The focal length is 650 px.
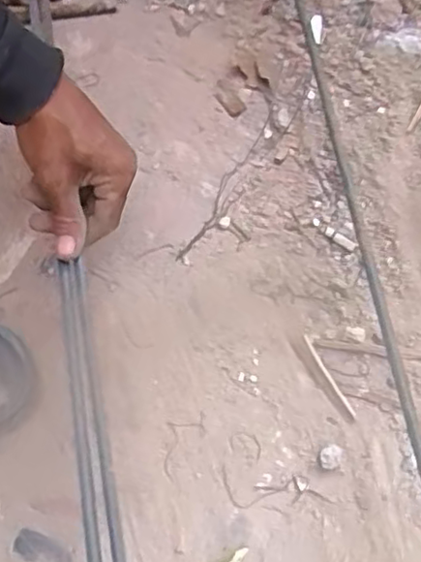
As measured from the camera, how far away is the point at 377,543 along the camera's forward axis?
46.8 centimetres

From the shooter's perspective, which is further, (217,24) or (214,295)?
(217,24)

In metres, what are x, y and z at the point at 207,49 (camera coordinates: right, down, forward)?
(-0.003, -0.225, 0.660)

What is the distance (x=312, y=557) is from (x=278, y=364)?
0.151m

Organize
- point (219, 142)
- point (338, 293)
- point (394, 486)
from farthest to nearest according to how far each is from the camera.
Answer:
point (219, 142) → point (338, 293) → point (394, 486)

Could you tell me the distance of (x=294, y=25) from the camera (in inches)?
25.69

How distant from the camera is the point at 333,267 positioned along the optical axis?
56.2 centimetres

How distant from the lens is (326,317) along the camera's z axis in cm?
54.3

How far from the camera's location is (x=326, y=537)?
470 mm

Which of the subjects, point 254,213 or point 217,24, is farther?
point 217,24

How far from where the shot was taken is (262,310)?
1.804 ft

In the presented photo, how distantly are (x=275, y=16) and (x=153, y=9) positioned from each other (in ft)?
0.403

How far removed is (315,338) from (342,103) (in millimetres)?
229

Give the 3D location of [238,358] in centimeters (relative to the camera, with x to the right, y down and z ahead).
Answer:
(2.3, 6.4, 52.7)

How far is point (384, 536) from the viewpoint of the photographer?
46.9cm

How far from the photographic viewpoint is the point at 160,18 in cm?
67.6

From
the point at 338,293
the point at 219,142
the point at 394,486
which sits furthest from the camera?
the point at 219,142

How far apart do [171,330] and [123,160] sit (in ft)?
0.501

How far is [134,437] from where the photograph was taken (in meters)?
0.504

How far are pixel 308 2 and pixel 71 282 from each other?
0.384m

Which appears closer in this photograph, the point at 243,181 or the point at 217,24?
the point at 243,181

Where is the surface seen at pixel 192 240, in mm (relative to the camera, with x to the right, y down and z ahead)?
(-16, -34, 573)

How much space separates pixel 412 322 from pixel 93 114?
0.991ft
